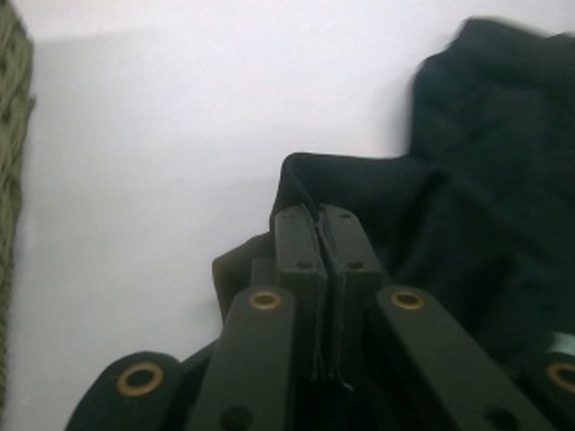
Looking at pixel (559,216) and pixel (245,20), what sits nearer the lens is pixel (559,216).
Of pixel (450,169) and pixel (324,117), the one with the larger depth is pixel (324,117).
The distance from the camera to pixel (106,126) comes out to 17.6 centimeters.
The range from the camera to pixel (247,56) is 20.9 centimeters.
The distance from the camera to pixel (324,67) comes out to 20.6 centimeters.
The Euclidean distance from pixel (450,169) to pixel (559,216) measures 4.0 centimeters.
